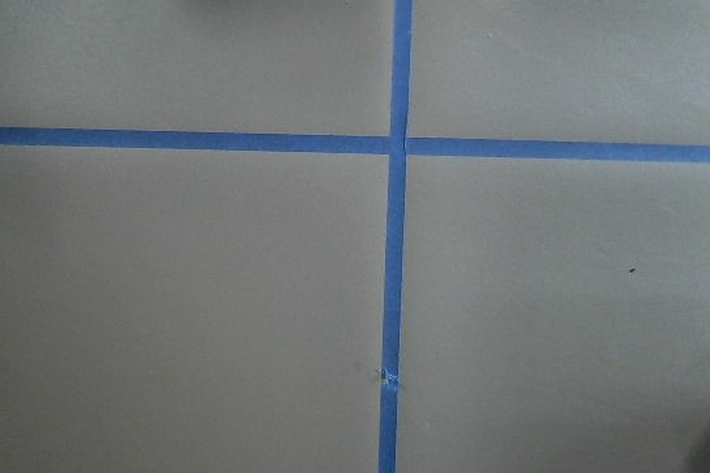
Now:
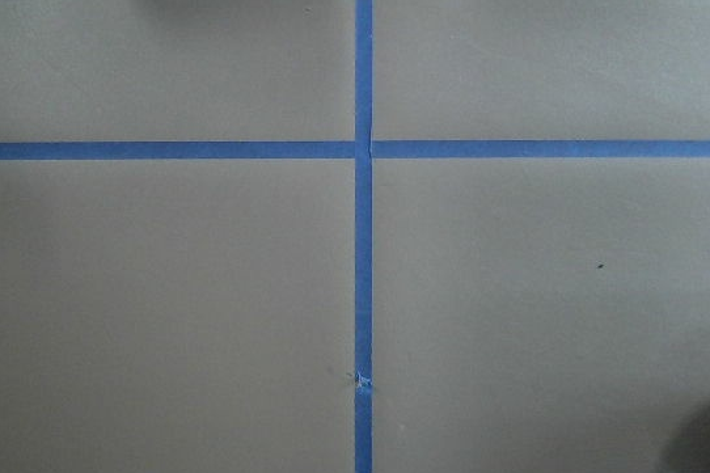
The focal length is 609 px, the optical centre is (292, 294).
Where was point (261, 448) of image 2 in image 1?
[285, 442]
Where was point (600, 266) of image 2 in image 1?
[632, 270]
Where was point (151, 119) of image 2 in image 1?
[186, 109]
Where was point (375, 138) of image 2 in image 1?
[410, 134]
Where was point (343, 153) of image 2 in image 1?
[378, 149]
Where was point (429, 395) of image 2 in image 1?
[455, 394]
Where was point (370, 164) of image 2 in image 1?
[404, 160]
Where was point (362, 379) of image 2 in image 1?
[388, 376]
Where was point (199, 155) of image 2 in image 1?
[233, 146]
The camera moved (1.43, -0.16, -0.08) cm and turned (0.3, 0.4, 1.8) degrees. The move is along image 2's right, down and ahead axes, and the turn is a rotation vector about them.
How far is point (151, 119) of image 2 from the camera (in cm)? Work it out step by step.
Same point in image 1: (186, 109)
Lens distortion: small
Without the rotation = (186, 109) rotated by (-0.3, -0.4, -1.8) degrees = (176, 116)
Parallax in x = 176 - 151 = 25 px
Pixels from centre = 176 - 292 = -116 px
Depth = (focal length · move right - pixels from centre · move ahead) / parallax = (609 · 1.43 - (-116) · (-0.08)) / 25 = (870.87 - 9.28) / 25 = 861.59 / 25 = 34.5 cm
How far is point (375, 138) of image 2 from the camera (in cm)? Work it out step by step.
Same point in image 1: (410, 134)
Lens distortion: small
Without the rotation = (410, 134) rotated by (-0.3, -0.4, -1.8) degrees = (400, 134)
Parallax in x = 400 - 375 = 25 px
Pixels from centre = 400 - 292 = 108 px
Depth = (focal length · move right - pixels from centre · move ahead) / parallax = (609 · 1.43 - 108 · (-0.08)) / 25 = (870.87 - (-8.64)) / 25 = 879.51 / 25 = 35.2 cm
